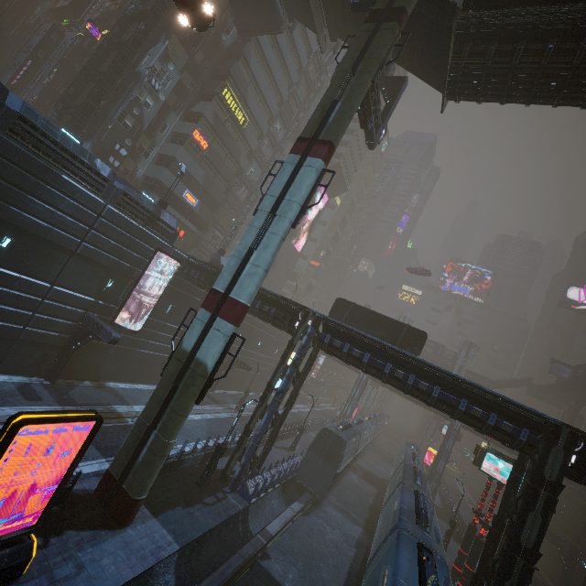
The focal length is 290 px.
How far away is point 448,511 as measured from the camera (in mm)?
35094

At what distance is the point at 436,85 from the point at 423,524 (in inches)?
1041

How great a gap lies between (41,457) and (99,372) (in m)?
10.4

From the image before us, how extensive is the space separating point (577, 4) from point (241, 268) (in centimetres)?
2025

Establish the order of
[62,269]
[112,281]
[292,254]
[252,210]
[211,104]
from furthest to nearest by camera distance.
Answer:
[292,254], [252,210], [211,104], [112,281], [62,269]

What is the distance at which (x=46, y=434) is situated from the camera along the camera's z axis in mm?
14594

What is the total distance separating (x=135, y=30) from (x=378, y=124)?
25.0m

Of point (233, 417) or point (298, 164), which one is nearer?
point (298, 164)

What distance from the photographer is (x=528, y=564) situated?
1246 centimetres

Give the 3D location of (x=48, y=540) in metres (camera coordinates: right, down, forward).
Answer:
(-8.27, 8.39, 9.93)

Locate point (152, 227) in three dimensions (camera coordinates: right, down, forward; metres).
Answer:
(-10.81, -5.03, 22.53)

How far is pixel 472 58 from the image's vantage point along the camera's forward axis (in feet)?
53.8

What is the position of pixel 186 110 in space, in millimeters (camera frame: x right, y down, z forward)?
(-12185, -20866, 33469)

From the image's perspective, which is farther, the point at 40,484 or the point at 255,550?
the point at 255,550

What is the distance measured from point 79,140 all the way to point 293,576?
2781cm

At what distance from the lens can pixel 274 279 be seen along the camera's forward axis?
59656mm

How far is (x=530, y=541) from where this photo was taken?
1265cm

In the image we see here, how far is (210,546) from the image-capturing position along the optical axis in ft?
45.6

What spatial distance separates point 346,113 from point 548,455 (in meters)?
18.8

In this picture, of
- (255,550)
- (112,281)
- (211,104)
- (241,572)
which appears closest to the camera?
(241,572)

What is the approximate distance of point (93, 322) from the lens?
63.8ft

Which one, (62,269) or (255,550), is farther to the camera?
(62,269)

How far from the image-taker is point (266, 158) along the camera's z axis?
47.5m
